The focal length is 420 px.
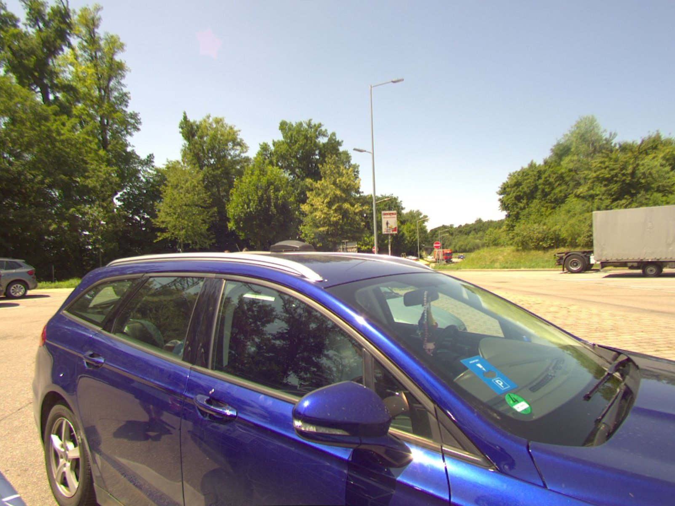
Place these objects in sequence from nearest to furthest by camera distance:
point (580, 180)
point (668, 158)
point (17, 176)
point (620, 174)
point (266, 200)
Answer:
point (17, 176)
point (266, 200)
point (620, 174)
point (668, 158)
point (580, 180)

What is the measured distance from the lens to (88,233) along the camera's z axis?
27624 millimetres

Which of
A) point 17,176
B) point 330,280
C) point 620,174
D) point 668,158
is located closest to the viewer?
point 330,280

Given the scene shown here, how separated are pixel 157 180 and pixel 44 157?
36.8 feet

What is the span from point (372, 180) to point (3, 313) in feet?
68.1

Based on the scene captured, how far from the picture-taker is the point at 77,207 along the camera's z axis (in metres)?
25.2

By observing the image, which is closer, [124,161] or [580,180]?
[124,161]

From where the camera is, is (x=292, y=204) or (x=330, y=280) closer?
(x=330, y=280)

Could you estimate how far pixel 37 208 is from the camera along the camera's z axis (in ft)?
86.3

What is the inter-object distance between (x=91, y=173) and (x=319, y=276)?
2989 cm

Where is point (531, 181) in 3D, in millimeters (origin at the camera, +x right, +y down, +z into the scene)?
(20936, -7485, 47143)

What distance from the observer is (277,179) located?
3576cm

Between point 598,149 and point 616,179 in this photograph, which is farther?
point 598,149

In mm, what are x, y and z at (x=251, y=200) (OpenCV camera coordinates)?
(-7140, -4212, 34249)

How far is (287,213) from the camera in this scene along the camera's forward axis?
3582 centimetres

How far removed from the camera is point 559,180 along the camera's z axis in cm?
4974

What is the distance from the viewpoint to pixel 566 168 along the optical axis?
48864 mm

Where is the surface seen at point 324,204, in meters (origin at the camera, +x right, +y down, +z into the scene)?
(-0.78, -2.72, 24.24)

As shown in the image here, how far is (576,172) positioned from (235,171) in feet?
128

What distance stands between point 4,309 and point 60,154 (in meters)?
16.4

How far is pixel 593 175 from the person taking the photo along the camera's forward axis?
128ft

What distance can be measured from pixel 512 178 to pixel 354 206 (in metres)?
32.0

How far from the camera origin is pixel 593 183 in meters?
39.6
